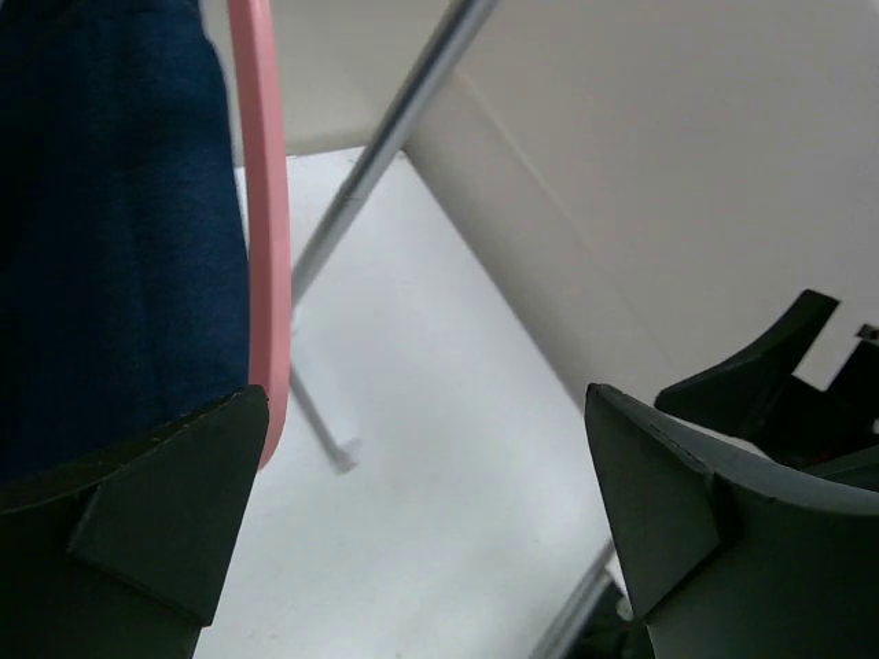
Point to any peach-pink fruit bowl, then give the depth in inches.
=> No peach-pink fruit bowl in this image
Give a pixel on a slim metal pole, and its distance along the optical axis in inches.
=> (x=390, y=137), 15 inches
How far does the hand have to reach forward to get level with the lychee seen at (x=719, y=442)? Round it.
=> Not visible
